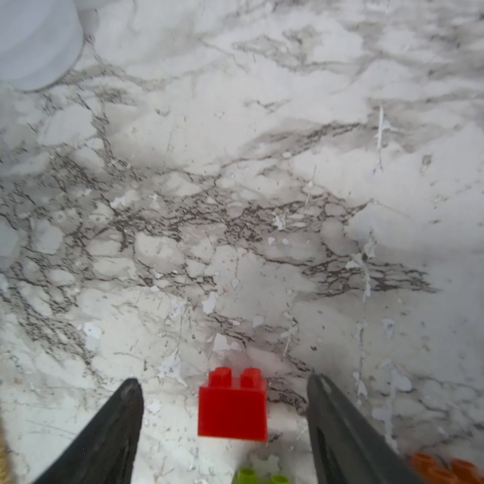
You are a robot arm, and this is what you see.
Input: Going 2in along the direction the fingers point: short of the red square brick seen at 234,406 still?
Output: no
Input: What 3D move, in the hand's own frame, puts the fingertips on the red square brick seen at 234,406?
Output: right by 0.2in, down by 1.3in, forward by 0.7in
